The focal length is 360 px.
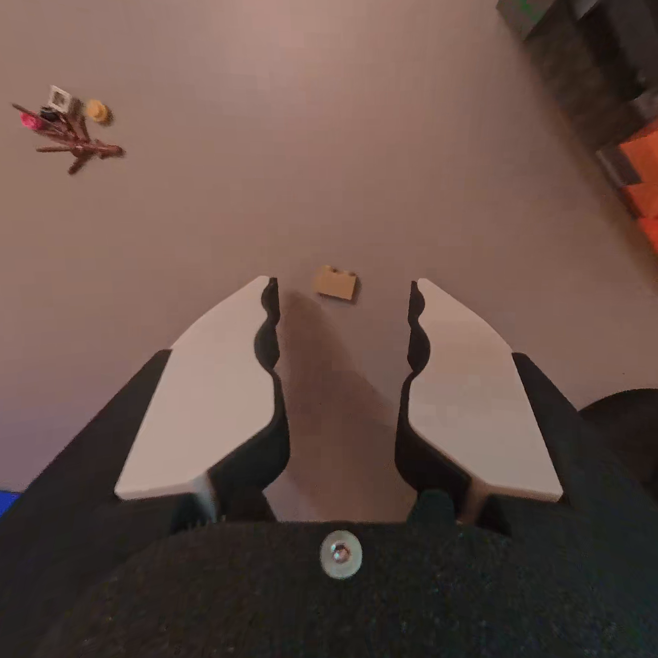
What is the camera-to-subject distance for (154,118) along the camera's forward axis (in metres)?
0.14

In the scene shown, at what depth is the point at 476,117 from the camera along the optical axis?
0.427 feet

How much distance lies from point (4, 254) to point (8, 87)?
71 millimetres

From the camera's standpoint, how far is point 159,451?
0.07m

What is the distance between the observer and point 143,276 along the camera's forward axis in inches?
6.57

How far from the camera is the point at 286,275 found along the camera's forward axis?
6.26 inches

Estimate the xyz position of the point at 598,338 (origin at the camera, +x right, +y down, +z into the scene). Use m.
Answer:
(0.117, 0.004, 0.150)

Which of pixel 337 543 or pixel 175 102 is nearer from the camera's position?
pixel 337 543

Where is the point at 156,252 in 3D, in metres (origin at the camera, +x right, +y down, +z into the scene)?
(-0.077, -0.035, 0.163)

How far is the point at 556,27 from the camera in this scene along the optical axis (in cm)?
11.7

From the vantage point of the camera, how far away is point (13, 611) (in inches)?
2.01

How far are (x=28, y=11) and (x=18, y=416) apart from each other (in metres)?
0.18

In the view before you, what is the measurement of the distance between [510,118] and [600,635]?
150 mm

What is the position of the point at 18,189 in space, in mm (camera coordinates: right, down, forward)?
(-135, -62, 161)

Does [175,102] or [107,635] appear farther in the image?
[175,102]

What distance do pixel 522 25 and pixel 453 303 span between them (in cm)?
10.1

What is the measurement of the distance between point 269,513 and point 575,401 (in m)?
0.16

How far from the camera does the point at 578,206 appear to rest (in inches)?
5.32

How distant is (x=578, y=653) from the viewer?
1.66 inches

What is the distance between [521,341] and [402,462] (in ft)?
0.35
